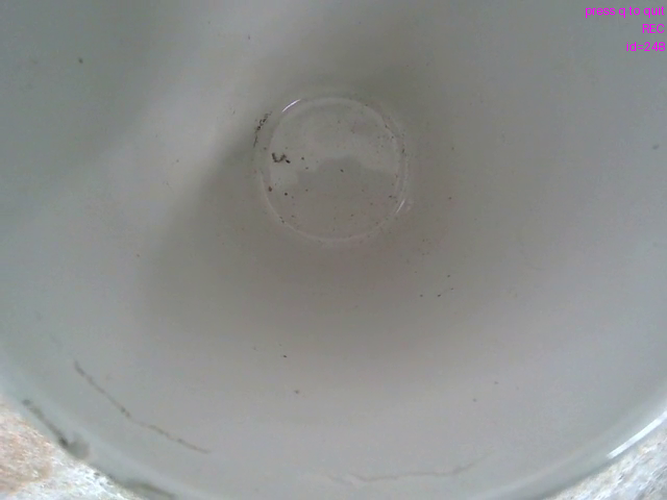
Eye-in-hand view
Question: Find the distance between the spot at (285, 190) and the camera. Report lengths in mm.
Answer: 125

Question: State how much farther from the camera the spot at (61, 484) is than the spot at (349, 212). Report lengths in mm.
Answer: 45

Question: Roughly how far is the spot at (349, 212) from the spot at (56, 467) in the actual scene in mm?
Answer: 166

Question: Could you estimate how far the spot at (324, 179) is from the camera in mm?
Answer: 125

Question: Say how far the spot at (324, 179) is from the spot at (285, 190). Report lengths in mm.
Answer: 12

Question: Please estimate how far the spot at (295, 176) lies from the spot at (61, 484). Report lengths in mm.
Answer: 166

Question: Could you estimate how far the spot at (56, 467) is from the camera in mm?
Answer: 170

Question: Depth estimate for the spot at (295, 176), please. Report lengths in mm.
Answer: 125

